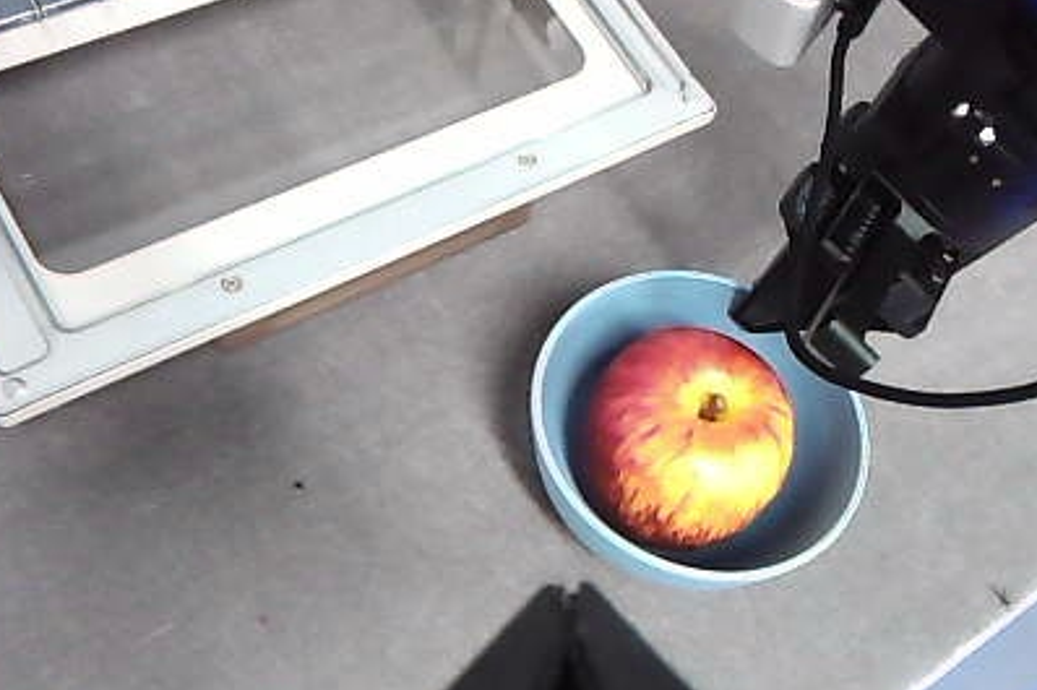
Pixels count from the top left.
### Could you tell me the width of the apple?
0.071m

### distance the blue bowl at (x=816, y=501) and the apple at (x=689, y=441)
0.057m

